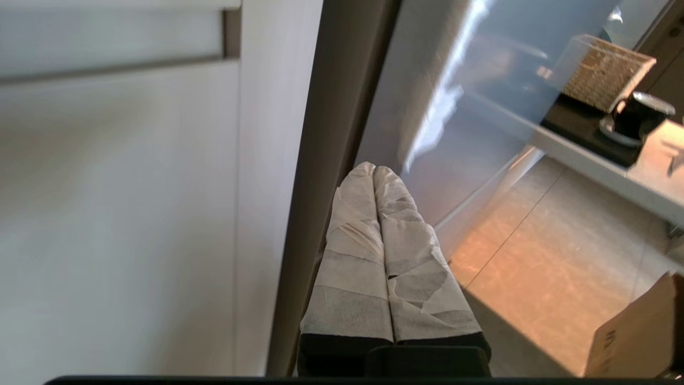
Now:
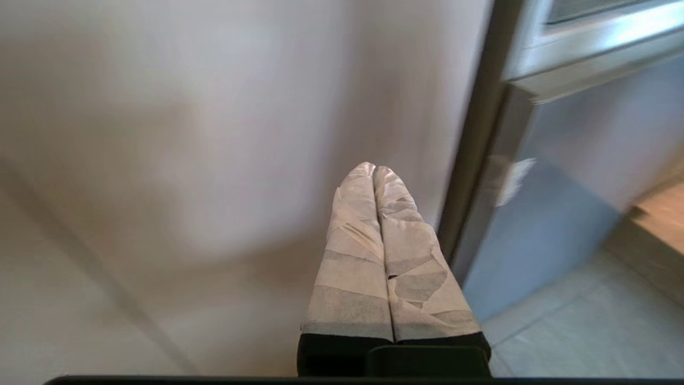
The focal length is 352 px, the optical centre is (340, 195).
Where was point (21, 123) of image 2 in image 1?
out of view
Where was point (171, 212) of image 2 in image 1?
out of view
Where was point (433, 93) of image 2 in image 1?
[231, 301]
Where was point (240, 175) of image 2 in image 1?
out of view
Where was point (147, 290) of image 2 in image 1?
out of view
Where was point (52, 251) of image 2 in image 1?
out of view
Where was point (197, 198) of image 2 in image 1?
out of view
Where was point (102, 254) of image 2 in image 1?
out of view
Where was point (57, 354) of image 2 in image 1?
out of view
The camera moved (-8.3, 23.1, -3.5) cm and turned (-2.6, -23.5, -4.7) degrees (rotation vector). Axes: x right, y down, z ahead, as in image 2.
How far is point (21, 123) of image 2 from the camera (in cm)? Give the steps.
Match in image 1: out of view, so can't triangulate
Estimated depth ≈ 27.3 cm
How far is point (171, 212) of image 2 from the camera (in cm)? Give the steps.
Match in image 1: out of view, so can't triangulate
Estimated depth ≈ 38.9 cm
